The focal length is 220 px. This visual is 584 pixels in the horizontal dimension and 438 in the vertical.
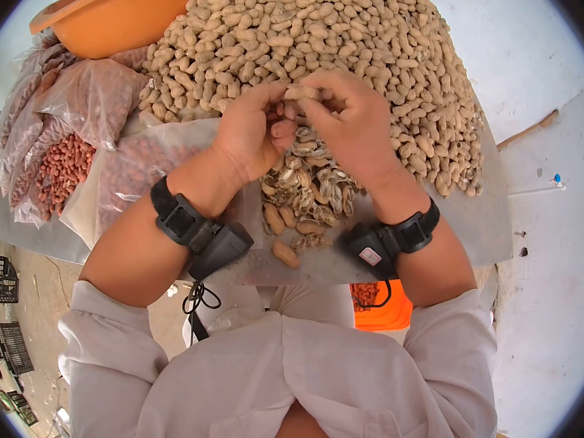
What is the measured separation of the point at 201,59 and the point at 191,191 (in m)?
0.20

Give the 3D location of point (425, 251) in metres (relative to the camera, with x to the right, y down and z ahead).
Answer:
(0.140, 0.034, 0.202)

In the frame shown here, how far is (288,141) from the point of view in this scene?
236 mm

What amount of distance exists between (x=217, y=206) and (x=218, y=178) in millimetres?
31

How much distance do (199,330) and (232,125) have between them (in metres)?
0.46

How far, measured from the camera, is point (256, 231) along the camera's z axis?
237mm

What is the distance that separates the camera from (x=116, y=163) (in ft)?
0.73

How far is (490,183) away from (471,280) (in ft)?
0.98

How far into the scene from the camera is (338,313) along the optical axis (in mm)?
469

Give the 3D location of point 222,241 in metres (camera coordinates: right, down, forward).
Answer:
(-0.064, 0.021, 0.199)

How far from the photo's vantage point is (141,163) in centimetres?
22.9

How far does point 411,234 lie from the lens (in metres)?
0.20

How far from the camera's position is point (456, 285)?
194 mm

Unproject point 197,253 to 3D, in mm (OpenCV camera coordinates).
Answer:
(-91, 33, 202)

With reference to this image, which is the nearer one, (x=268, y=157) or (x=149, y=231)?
(x=149, y=231)

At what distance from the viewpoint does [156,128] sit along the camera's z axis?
235 mm

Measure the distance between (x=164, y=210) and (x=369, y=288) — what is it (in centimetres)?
102.9

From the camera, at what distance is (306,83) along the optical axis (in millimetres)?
181

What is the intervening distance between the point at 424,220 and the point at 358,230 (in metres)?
0.07
